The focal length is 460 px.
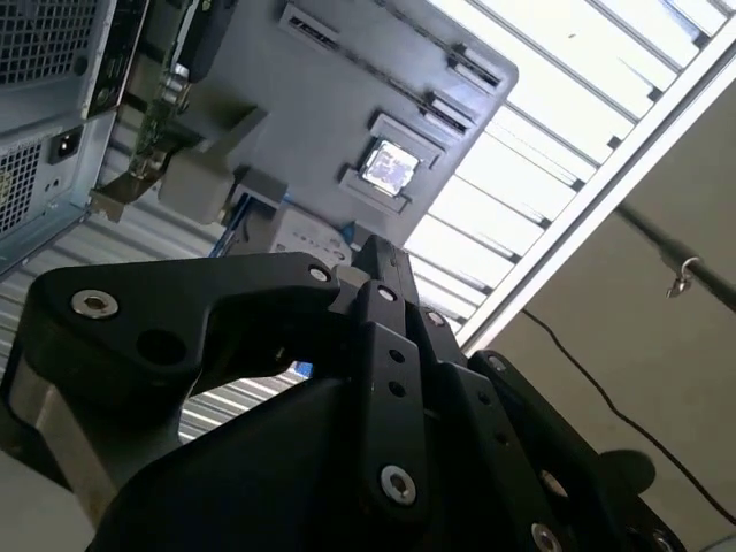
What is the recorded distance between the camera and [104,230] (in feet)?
1.277

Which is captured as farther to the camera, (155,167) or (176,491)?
(155,167)

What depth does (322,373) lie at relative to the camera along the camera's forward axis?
112 mm

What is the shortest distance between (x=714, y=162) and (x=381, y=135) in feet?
3.803

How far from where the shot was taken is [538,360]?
4.959ft

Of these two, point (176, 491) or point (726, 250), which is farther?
point (726, 250)

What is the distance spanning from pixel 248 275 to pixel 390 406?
0.137 ft

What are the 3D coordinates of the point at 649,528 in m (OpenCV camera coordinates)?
(0.049, 0.044, 0.078)

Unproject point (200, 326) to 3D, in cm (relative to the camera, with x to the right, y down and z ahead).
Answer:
(-2.8, 0.9, 7.7)

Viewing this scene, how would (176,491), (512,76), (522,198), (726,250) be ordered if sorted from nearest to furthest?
(176,491) < (512,76) < (522,198) < (726,250)

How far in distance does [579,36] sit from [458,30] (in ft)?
0.280

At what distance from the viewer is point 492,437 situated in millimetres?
79

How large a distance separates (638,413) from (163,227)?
5.944ft

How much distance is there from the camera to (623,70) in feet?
1.050

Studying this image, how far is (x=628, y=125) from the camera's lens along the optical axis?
340mm

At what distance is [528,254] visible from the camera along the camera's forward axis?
398mm

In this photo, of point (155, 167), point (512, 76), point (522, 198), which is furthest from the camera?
point (522, 198)

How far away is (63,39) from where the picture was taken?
22.9 centimetres

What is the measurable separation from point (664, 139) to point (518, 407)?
0.334 metres

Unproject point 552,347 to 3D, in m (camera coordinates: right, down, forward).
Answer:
(0.605, 0.237, 1.481)

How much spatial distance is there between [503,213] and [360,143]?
5.23 inches

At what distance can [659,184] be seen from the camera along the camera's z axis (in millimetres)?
1137
